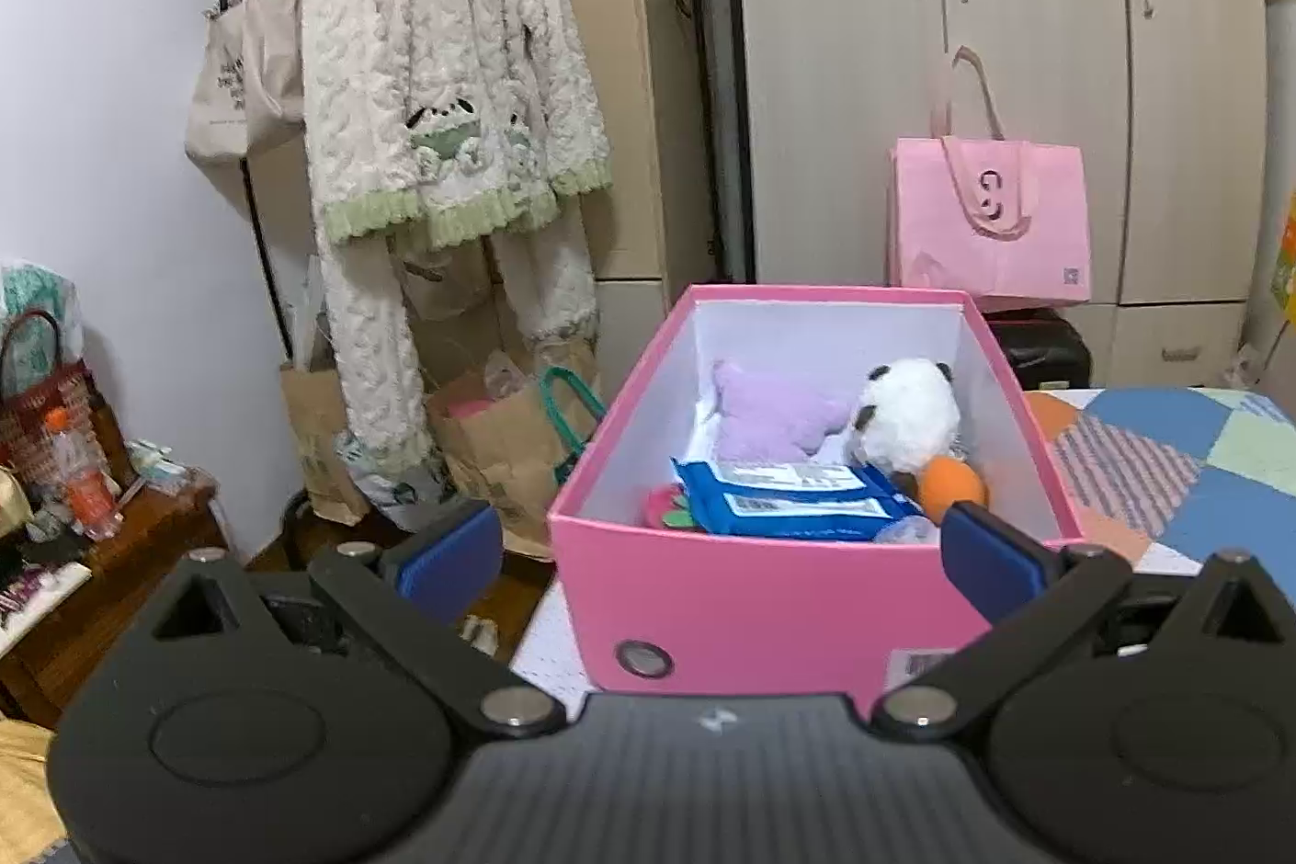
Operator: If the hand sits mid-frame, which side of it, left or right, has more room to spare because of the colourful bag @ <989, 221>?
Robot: Left.
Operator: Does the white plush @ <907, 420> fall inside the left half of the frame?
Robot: No.
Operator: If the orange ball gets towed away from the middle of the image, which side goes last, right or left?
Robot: Left.
